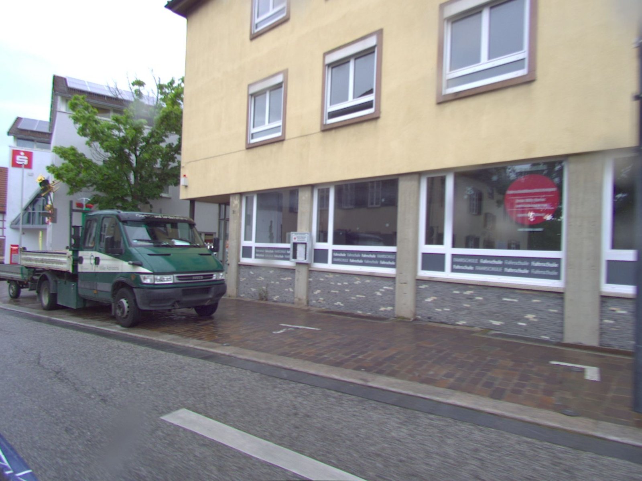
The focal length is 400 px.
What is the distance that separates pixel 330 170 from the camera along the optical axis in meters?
9.80

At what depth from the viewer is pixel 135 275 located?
23.0 feet

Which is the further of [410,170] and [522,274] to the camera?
[410,170]

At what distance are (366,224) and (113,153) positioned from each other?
38.7ft

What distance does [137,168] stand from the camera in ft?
63.4

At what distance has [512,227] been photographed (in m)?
13.1

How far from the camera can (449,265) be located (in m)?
7.88

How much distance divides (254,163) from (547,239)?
361 inches

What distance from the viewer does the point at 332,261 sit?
9941mm

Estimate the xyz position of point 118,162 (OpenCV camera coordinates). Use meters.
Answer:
(-9.37, -3.50, 18.23)

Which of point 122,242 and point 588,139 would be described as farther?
point 122,242

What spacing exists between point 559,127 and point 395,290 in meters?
4.12

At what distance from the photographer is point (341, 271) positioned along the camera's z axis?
9565 mm

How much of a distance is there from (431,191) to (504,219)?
6.30 metres

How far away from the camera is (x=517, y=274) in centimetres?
705

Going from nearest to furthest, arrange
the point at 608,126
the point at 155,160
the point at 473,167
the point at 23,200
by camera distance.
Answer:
the point at 608,126, the point at 473,167, the point at 155,160, the point at 23,200

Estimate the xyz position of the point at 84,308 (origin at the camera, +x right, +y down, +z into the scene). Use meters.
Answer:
(-5.30, 1.48, 8.81)

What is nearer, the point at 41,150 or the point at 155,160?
the point at 155,160

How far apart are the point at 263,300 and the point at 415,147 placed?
5.91 metres

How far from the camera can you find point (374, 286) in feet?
29.5

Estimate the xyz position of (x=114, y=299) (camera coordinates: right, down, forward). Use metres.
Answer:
(-3.94, 1.10, 7.53)

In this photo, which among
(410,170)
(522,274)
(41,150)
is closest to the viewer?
(522,274)

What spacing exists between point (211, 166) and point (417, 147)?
767 centimetres
